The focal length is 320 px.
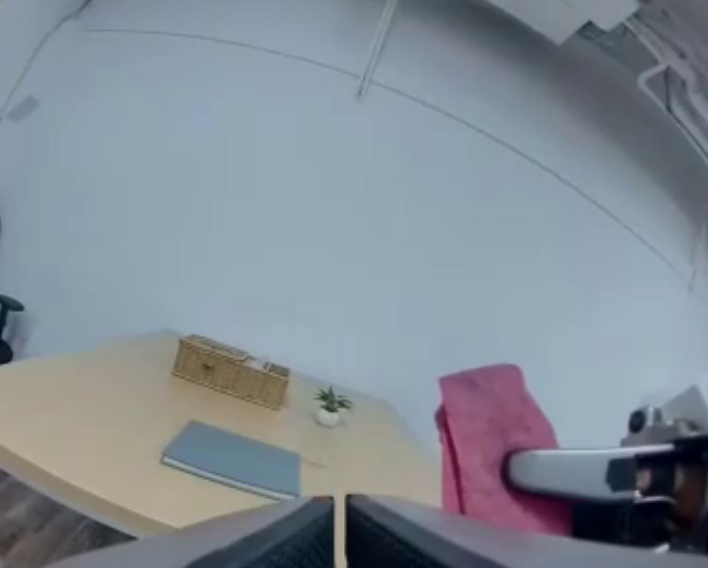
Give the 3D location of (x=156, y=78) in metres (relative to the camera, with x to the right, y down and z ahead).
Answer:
(-0.976, -1.091, 1.347)

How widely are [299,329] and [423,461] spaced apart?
782 millimetres

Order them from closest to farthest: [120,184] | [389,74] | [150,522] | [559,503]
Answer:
[559,503], [150,522], [120,184], [389,74]

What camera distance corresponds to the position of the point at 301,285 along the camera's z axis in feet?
4.454

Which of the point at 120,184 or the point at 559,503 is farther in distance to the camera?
the point at 120,184

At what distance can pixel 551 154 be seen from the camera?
1.615 metres

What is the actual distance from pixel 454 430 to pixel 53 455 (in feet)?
1.574

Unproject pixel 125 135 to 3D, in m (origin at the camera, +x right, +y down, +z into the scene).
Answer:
(-1.101, -0.772, 1.303)

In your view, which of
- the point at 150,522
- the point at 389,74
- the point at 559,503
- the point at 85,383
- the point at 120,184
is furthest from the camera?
the point at 389,74

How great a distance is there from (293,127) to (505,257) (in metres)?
1.177

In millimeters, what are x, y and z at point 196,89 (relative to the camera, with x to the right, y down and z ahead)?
(-749, -985, 1369)

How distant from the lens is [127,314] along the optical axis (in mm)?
1239

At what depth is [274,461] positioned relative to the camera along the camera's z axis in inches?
18.86

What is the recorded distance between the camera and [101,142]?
4.210 feet

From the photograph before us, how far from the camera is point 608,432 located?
153.0cm

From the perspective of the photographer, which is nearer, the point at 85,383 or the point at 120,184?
the point at 85,383

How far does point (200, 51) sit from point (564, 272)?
2208 millimetres

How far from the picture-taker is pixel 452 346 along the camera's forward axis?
1426mm

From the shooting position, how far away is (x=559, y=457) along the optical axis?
14.9 cm

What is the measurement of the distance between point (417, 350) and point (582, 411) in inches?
43.70

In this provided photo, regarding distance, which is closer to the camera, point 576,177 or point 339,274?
point 339,274

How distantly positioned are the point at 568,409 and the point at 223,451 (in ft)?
5.921

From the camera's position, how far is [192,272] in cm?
129.9
